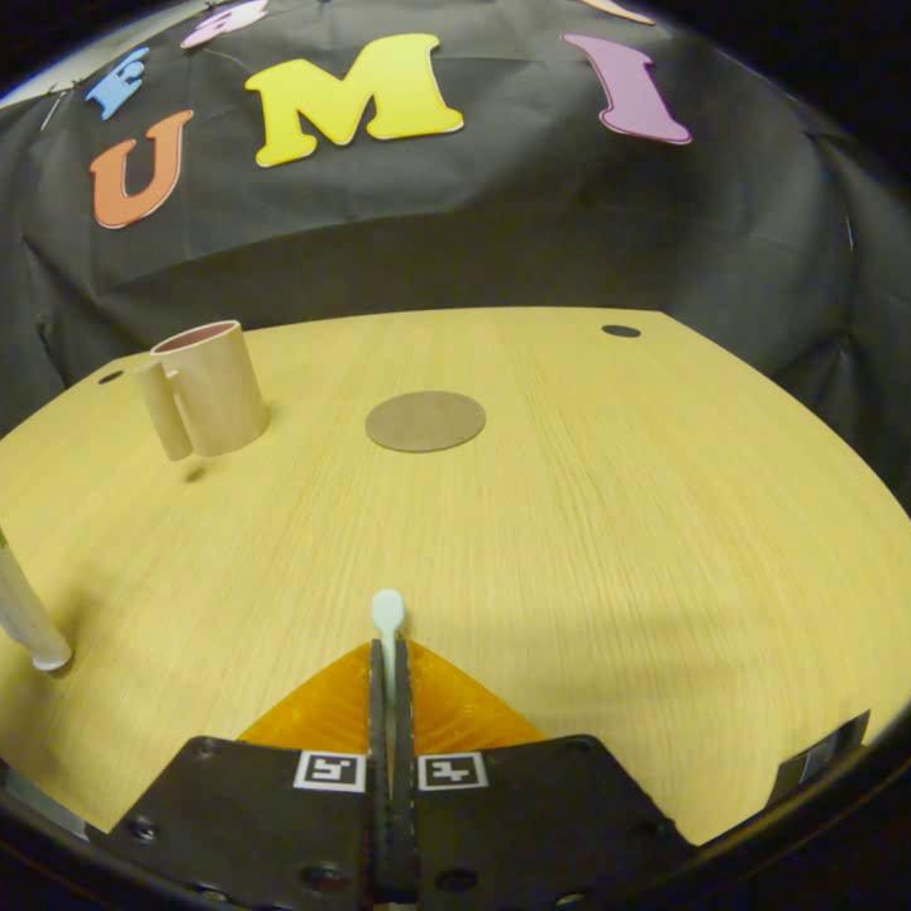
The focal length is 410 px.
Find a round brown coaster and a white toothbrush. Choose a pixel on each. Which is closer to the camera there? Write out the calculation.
Round brown coaster: at (425, 420), depth ≈ 32.6 cm
White toothbrush: at (387, 613), depth ≈ 16.0 cm
Compare the depths: 16.0 < 32.6
Closer: white toothbrush
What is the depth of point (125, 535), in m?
0.243
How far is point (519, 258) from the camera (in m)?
0.547
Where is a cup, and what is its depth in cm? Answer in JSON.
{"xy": [209, 386], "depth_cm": 28.1}
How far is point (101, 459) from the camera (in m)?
0.348
